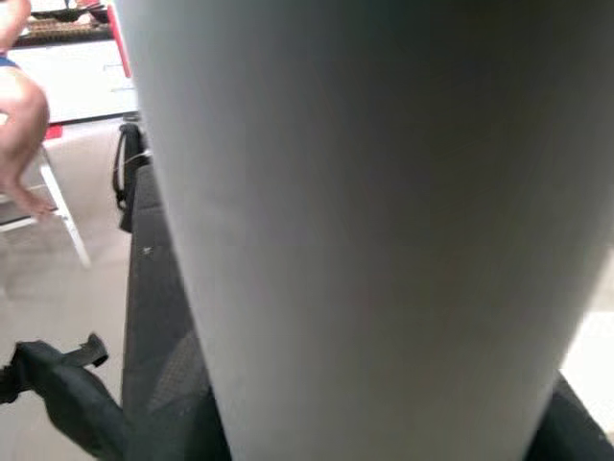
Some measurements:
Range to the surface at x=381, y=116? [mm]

It's 37 millimeters away.

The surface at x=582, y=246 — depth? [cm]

Close to 4.6 centimeters.

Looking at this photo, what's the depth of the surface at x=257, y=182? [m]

0.043 meters, roughly.

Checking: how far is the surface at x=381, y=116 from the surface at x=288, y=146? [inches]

Around 0.4 inches.

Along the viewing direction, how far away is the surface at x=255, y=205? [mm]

44 millimeters or so.

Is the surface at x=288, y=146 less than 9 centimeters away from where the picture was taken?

yes

